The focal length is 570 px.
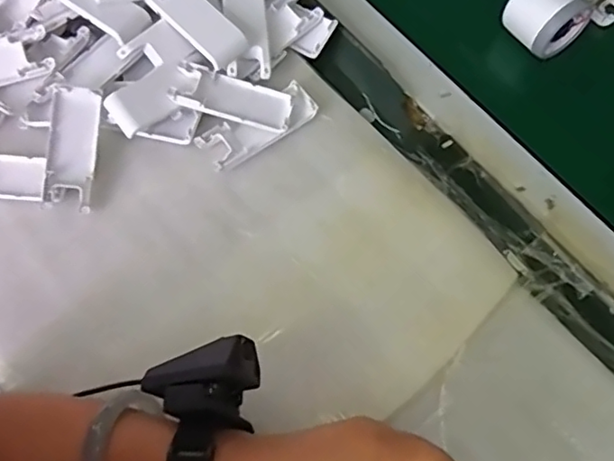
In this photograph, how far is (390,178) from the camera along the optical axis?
0.466 m

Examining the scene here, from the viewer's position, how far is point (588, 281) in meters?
0.444

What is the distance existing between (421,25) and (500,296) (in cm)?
46.5

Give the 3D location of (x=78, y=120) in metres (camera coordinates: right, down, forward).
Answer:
(-0.188, -0.091, 0.463)

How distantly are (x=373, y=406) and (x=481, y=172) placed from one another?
0.699 feet

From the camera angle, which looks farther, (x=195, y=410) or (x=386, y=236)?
(x=386, y=236)

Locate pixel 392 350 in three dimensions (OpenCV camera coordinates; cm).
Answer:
(6.2, 8.7, 41.8)

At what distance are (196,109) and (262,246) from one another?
0.133 metres

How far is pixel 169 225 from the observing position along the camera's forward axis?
463mm

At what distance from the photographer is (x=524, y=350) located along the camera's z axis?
1.379 ft

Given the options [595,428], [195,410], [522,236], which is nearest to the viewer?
[195,410]

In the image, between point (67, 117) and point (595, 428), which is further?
point (67, 117)

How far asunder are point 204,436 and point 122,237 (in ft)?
0.639

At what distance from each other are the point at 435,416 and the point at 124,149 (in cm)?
32.8

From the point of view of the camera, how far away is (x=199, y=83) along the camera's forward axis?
47.8 cm

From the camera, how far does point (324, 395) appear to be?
40.3cm

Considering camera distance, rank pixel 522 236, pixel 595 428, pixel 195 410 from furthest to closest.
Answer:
pixel 522 236, pixel 595 428, pixel 195 410

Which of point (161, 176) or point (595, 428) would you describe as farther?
point (161, 176)

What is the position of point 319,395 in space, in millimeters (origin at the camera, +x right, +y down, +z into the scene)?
(9, 115, 403)

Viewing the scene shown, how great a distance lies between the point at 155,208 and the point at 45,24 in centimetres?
19.5

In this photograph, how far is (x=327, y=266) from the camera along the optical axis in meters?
0.442

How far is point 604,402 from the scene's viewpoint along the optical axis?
409mm

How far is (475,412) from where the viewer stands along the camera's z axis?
1.340ft
